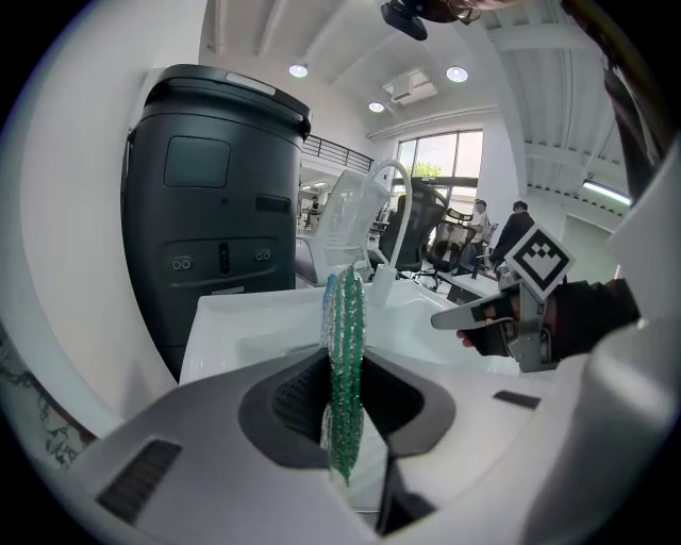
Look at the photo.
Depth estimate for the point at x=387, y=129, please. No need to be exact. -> 442 centimetres or so.
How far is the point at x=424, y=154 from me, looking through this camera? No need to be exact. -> It's roughly 430 centimetres from the lens.
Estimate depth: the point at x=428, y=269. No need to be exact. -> I'd estimate 226 centimetres.
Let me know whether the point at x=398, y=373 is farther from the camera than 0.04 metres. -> yes
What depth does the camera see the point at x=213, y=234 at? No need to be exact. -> The depth is 35 centimetres.
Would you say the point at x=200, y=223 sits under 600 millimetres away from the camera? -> yes
